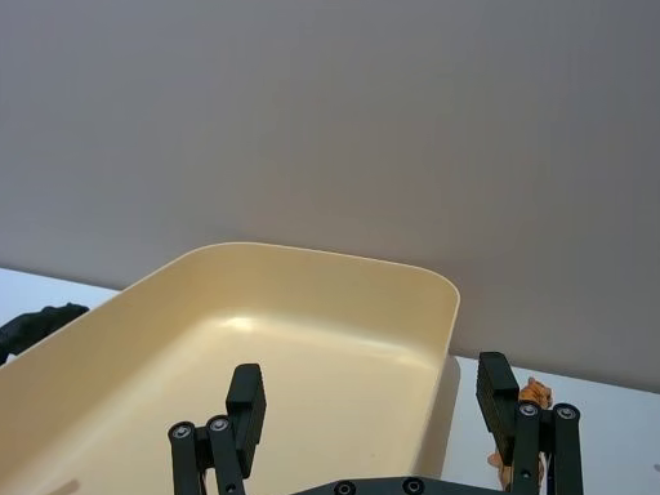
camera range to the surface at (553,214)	36.4 centimetres
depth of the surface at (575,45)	31.7 centimetres
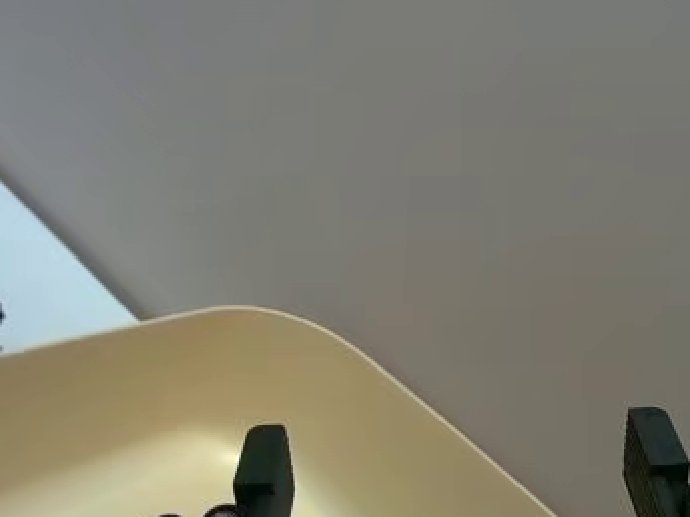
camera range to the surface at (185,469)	36.1 centimetres
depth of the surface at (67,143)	47.2 centimetres
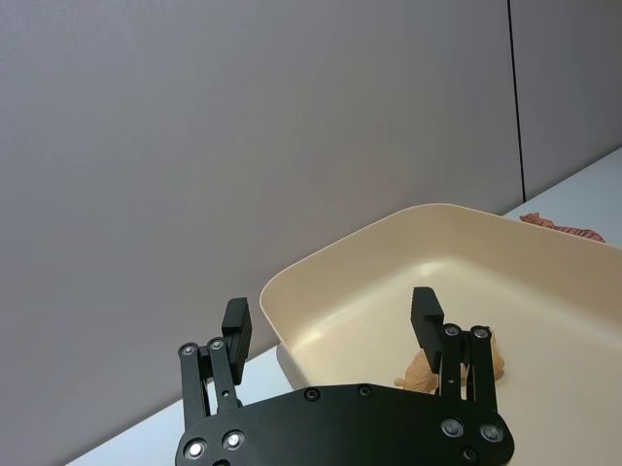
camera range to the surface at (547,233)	33.2 centimetres
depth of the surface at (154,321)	35.2 centimetres
